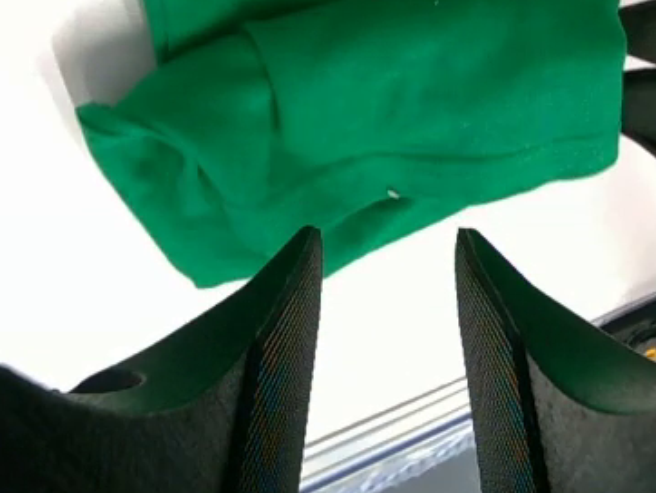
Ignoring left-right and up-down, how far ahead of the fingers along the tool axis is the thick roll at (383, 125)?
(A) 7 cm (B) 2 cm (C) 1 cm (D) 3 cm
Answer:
A
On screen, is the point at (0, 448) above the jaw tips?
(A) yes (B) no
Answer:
B
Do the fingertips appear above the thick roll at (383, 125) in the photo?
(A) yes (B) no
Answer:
B
